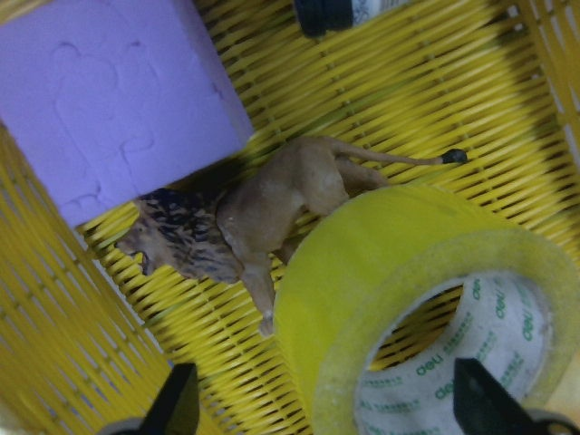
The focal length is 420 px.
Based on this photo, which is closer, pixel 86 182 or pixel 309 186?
pixel 86 182

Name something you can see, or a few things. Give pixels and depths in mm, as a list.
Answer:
- purple block (109,101): 122 mm
- toy lion (263,208): 163 mm

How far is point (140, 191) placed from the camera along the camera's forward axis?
13.0 centimetres

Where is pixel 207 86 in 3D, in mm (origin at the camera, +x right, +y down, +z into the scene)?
(-24, -38, 121)

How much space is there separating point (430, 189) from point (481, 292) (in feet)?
0.19

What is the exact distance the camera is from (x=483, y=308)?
188 millimetres

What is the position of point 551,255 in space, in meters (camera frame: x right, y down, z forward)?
(0.088, 0.012, 0.141)

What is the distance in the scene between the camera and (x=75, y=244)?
195 millimetres

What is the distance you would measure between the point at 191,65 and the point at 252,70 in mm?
60

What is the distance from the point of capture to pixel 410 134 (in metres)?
0.18

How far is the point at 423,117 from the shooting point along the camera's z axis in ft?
0.60

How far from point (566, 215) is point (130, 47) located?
0.642 feet

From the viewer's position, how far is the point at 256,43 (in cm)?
17.3

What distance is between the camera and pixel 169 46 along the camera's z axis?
4.65 inches

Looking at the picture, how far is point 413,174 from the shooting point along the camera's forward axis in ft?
0.62

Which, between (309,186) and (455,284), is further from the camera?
(309,186)

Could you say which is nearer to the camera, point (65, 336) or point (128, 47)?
point (128, 47)

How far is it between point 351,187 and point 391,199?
0.02 m
